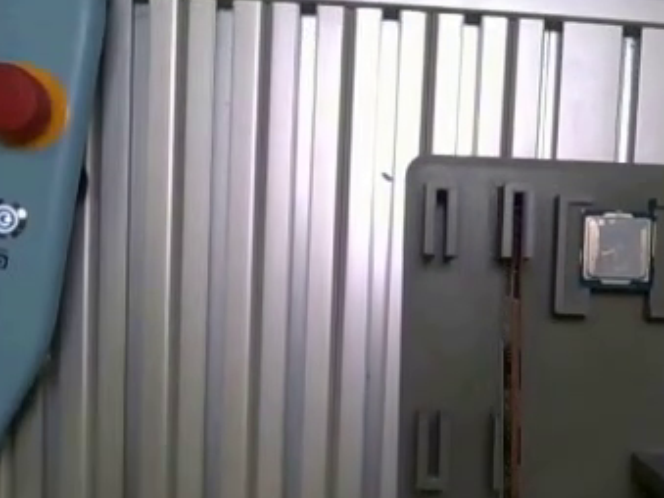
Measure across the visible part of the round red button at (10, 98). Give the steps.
Real size ≈ 3.2 cm
Edge pixels: (10, 63), (10, 144)
Size in the image = 144 - 63 = 81 px
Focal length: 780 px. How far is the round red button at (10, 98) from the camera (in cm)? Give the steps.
Depth = focal length × real size / size in the image = 780 × 3.2 / 81 = 30.8 cm
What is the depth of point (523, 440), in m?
0.385
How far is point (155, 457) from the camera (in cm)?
38.3
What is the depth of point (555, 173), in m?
0.375
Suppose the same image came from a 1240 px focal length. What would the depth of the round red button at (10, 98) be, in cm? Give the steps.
Depth = focal length × real size / size in the image = 1240 × 3.2 / 81 = 49.0 cm
